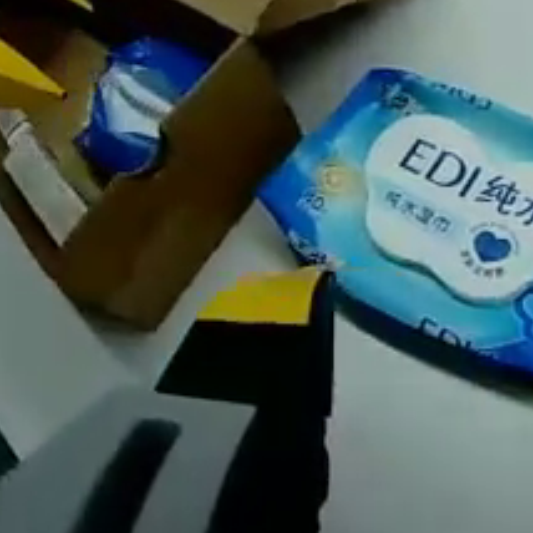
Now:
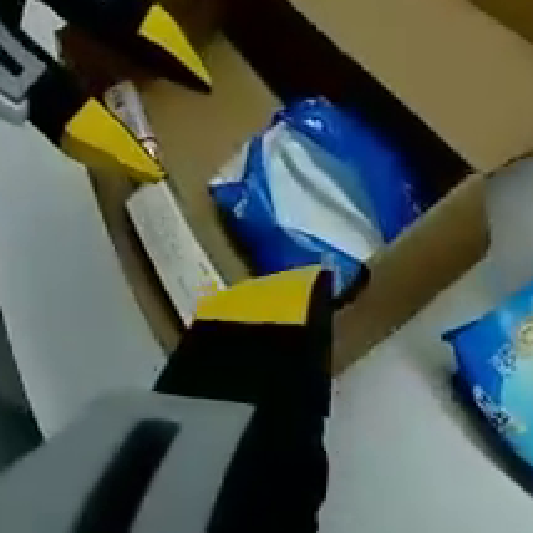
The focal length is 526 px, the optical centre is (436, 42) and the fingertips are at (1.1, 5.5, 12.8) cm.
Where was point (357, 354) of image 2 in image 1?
[209, 244]
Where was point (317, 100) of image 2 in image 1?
[142, 40]
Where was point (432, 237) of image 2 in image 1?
[220, 101]
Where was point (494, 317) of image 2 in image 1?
[293, 165]
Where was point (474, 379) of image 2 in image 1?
[288, 226]
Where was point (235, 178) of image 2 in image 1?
[87, 122]
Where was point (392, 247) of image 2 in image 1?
[179, 112]
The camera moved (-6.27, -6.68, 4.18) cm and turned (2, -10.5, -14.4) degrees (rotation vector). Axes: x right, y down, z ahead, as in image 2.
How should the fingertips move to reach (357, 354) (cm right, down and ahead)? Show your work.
Match in image 1: (209, 244)
Lens distortion: too large to triangulate
Depth by eye ≈ 22.7 cm
Right of the camera ≈ -4.0 cm
Down from the camera ≈ 15.6 cm
Offset = (right, down, depth) - fingertips = (-4.0, 15.6, 22.7) - (1.1, 5.5, 12.8) = (-5.1, 10.1, 9.9) cm
If I closed now, would that point be between the fingertips? no
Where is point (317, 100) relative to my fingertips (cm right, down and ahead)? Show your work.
Match in image 1: (142, 40)
Lens distortion: too large to triangulate
Depth by eye ≈ 30.4 cm
Right of the camera = (x - centre x) × depth / focal length = (317 - 436) × 30.4 / 526 = -6.9 cm
Down from the camera = (y - centre y) × depth / focal length = (100 - 42) × 30.4 / 526 = 3.4 cm
Offset = (right, down, depth) - fingertips = (-6.9, 3.4, 30.4) - (1.1, 5.5, 12.8) = (-8.0, -2.1, 17.6) cm
If I closed now, would that point be between the fingertips? no
